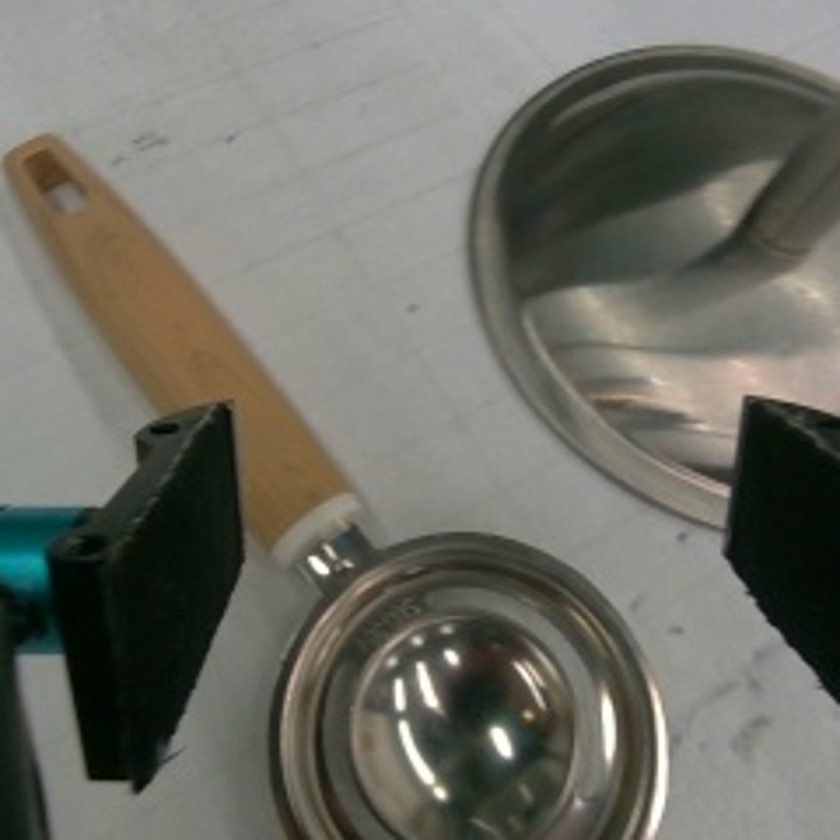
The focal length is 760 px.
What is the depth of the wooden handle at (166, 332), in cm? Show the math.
True size ≈ 2.1 cm
Endpoints: (126, 363), (207, 301)
Apparent size = √((207 - 126)² + (363 - 301)²) = 102 px
Depth = focal length × true size / apparent size = 760 × 2.1 / 102 = 15.6 cm
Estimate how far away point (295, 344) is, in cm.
17.8
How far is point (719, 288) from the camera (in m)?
0.184
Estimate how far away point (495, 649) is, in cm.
14.8
